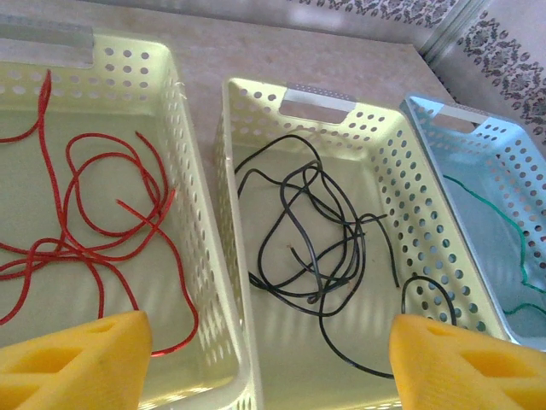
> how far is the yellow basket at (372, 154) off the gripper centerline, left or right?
Right by 126mm
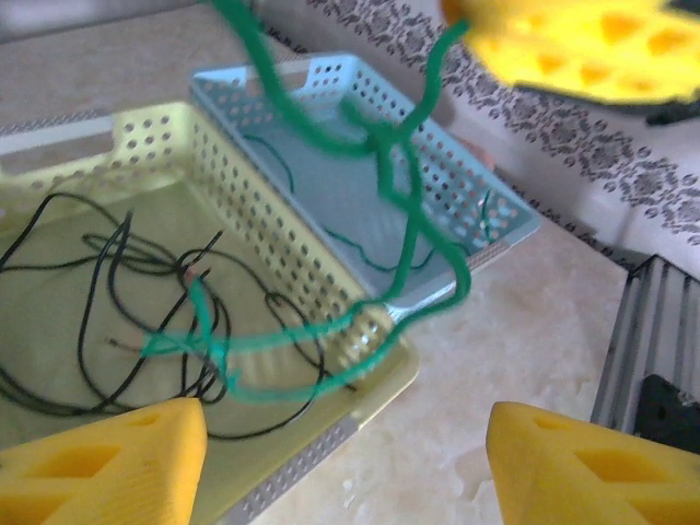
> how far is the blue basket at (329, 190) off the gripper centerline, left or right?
Left by 18mm
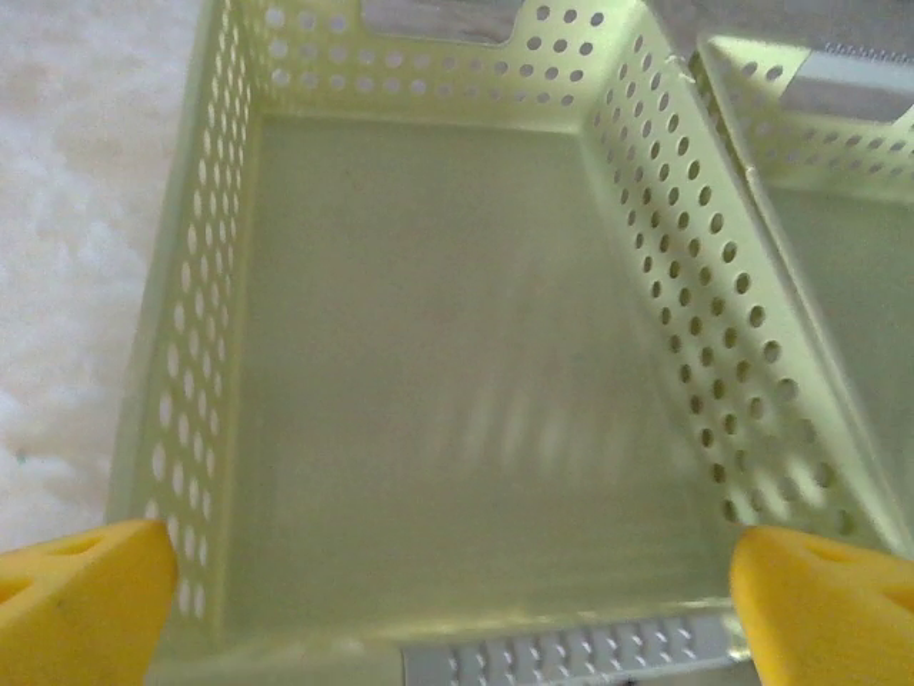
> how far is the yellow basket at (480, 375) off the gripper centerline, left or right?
Right by 13mm
